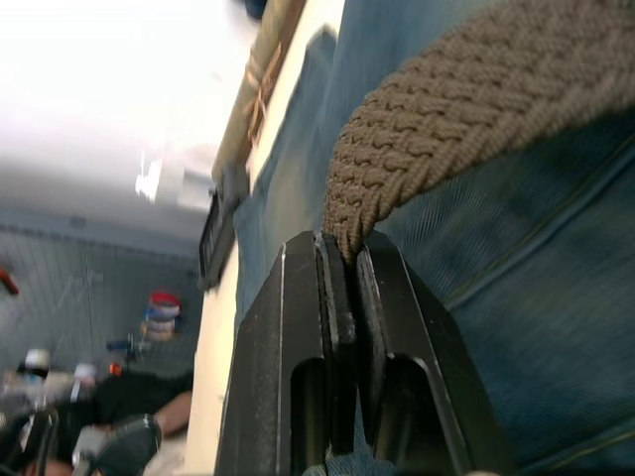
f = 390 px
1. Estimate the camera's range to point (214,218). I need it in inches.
I'd say 25.0 inches.
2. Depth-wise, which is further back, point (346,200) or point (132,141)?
Point (132,141) is further.
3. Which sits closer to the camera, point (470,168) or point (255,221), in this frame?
Point (470,168) is the nearer one.
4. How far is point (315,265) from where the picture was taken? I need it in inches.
Close to 2.8 inches.
